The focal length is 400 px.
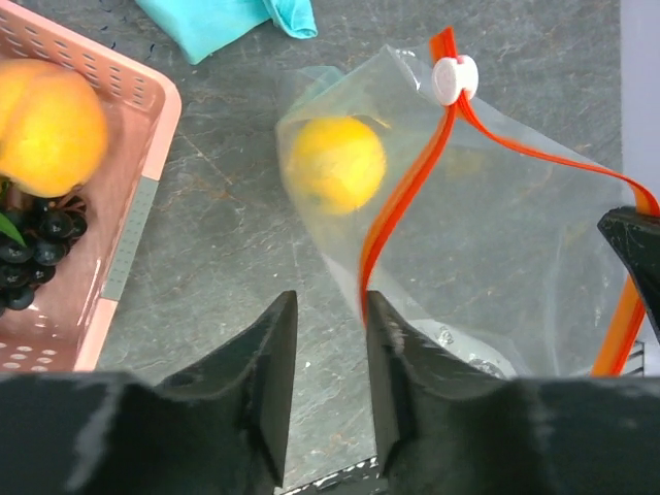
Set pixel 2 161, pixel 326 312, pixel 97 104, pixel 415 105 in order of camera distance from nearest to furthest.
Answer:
pixel 2 161
pixel 97 104
pixel 326 312
pixel 415 105

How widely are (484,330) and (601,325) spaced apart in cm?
25.7

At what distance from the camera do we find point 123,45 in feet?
1.02

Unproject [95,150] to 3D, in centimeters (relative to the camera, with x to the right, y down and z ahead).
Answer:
(-15.5, -6.2, 25.6)

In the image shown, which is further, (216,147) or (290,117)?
(290,117)

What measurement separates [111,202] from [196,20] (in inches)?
6.09

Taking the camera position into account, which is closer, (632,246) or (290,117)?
(632,246)

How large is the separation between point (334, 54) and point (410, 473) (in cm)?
39.8

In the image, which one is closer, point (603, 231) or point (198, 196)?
point (603, 231)

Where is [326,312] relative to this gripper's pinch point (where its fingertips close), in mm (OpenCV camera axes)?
(-8, 47, 255)

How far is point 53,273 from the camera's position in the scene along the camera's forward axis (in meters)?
0.27

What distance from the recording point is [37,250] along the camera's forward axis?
252 mm

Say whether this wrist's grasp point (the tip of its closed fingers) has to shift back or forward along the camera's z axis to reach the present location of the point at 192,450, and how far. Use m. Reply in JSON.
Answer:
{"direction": "back", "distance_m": 0.104}

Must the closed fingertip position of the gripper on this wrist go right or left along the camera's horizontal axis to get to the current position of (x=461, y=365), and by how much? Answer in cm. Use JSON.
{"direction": "right", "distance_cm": 2.8}

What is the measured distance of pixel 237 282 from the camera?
36.2 centimetres

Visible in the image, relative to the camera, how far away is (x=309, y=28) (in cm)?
35.6

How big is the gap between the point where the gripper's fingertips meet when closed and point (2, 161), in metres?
0.21

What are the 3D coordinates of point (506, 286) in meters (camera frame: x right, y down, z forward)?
(0.221, 0.051, 0.521)

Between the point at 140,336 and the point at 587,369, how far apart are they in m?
0.63

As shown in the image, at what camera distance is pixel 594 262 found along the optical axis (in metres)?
0.61

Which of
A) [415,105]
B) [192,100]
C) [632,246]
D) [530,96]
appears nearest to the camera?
[632,246]

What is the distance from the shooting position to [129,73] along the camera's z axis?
0.817ft

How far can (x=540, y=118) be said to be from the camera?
53.4 centimetres

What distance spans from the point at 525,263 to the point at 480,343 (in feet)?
0.42

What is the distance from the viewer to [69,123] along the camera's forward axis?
237 mm

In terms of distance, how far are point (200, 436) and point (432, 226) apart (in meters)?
0.43

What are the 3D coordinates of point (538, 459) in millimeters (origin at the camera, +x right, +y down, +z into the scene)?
(15, 16, 30)
